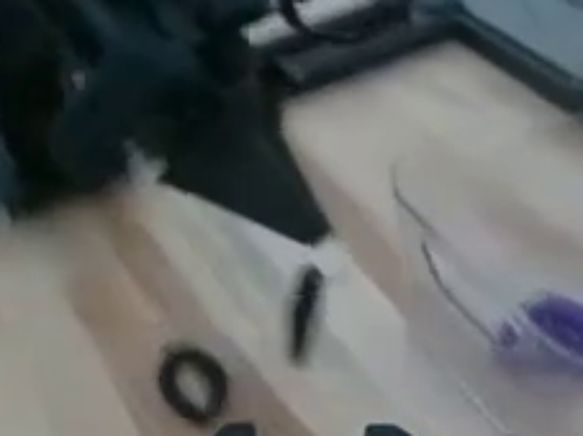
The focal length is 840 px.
Comparing how far the point at (211, 80) and the point at (556, 303) are from the camera, the farther is the point at (556, 303).
From the lens, the point at (376, 196) is about 59.8 centimeters away.
The distance between the lens and the point at (65, 262) is 55.8 centimeters.
The distance between the lens and the point at (517, 255) is 54.7 centimeters.
The point at (517, 255) and the point at (65, 262) sit about 29.7 centimeters from each other.
